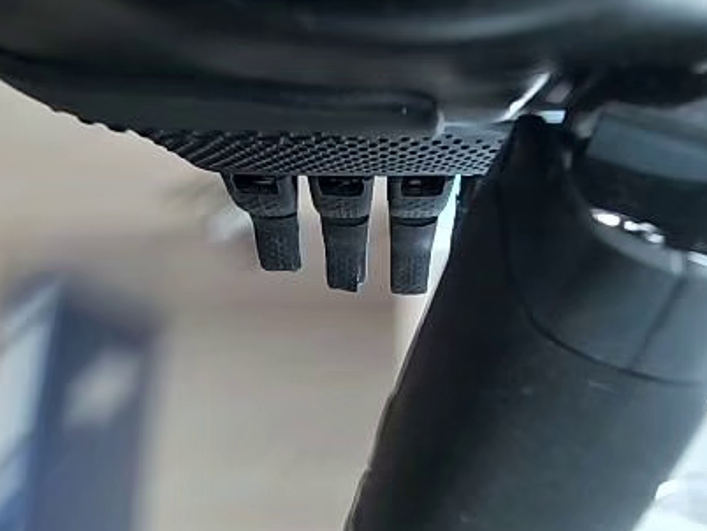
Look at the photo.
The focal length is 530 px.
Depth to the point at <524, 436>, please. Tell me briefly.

The camera sees the point at <524, 436> at a depth of 60 mm.

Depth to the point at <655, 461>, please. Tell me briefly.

The camera sees the point at <655, 461> at a depth of 59 mm.

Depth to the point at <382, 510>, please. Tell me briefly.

The camera sees the point at <382, 510> at a depth of 78 mm.

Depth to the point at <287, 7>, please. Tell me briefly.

The camera sees the point at <287, 7> at a depth of 51 mm.

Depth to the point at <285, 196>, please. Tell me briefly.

The camera sees the point at <285, 196> at a depth of 138 mm.

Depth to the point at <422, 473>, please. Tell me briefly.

The camera sees the point at <422, 473> at a depth of 70 mm.

